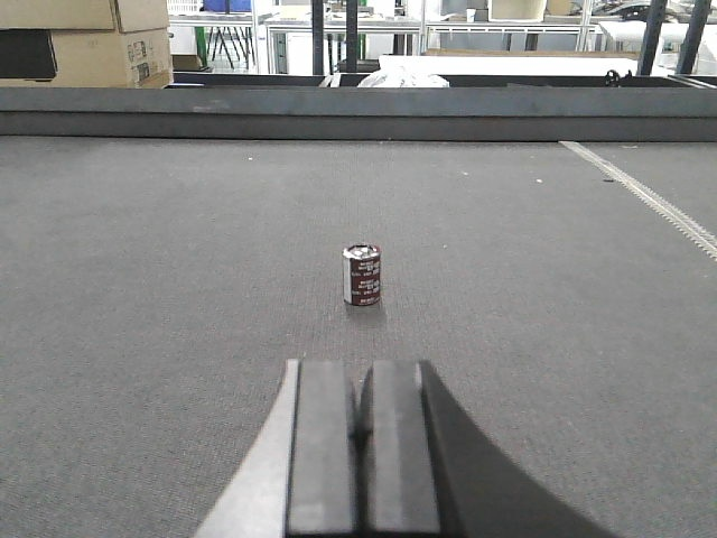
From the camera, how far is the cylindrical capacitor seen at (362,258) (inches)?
16.5 in
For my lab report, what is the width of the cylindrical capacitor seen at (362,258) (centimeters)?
2.8 cm
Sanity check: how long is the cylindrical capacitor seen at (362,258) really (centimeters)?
4.8 cm
